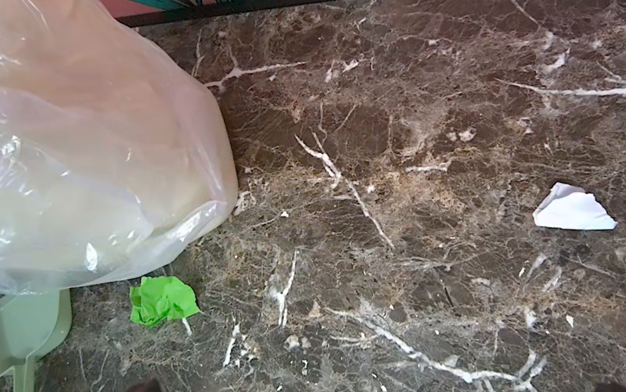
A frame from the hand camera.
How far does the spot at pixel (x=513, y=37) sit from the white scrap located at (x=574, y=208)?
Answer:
0.175 metres
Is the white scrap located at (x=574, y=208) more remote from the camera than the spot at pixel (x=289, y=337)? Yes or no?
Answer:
no
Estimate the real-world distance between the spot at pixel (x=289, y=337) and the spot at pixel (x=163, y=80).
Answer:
0.254 metres
